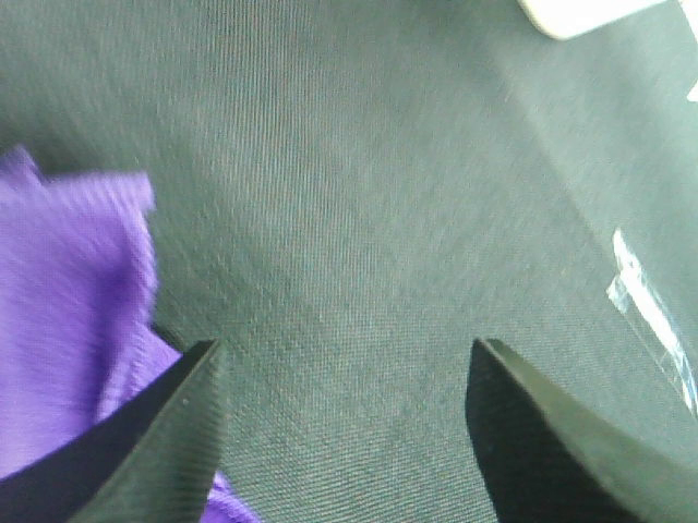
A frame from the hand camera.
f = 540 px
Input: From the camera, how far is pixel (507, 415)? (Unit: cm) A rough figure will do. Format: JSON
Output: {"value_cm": 10}
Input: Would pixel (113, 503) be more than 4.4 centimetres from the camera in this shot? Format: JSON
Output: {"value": true}
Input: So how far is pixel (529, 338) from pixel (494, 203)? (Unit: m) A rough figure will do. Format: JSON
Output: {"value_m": 0.07}
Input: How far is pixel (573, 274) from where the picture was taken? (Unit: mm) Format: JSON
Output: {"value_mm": 293}
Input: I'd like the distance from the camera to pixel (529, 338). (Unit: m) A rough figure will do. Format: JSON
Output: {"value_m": 0.27}
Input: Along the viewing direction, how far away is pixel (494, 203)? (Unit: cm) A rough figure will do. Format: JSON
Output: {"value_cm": 28}
